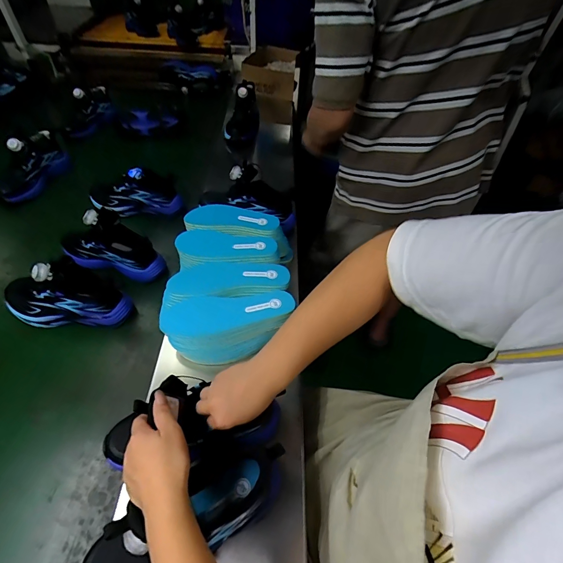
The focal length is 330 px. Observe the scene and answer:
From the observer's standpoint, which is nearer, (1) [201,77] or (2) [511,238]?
(2) [511,238]

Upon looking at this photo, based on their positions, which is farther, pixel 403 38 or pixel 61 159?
pixel 61 159

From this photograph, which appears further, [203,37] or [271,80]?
[203,37]

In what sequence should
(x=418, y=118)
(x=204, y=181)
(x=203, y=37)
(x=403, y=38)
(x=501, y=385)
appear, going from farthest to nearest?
1. (x=203, y=37)
2. (x=204, y=181)
3. (x=418, y=118)
4. (x=403, y=38)
5. (x=501, y=385)

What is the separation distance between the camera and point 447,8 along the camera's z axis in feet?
1.756

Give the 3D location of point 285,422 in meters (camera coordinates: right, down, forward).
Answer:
(0.007, 0.220, 0.510)

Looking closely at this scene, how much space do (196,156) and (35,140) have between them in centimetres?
41.9

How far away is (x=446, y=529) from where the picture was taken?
20.0 cm

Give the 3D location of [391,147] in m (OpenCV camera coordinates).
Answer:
(0.250, -0.303, 0.737)

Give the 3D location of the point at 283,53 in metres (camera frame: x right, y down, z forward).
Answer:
(0.006, -0.885, 1.264)

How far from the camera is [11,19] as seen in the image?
118.0 centimetres

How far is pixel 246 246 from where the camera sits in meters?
0.620

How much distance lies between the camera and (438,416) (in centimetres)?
22.6

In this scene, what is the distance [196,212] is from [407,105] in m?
0.478

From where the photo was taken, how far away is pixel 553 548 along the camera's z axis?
144mm

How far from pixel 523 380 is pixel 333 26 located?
0.615 metres

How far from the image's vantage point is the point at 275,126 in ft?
3.670

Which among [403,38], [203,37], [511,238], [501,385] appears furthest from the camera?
[203,37]

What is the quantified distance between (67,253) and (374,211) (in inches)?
28.45

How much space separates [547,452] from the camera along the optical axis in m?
0.161

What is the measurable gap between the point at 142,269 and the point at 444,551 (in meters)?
0.613

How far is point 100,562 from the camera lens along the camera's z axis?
33.9 centimetres

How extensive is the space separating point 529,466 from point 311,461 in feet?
1.200
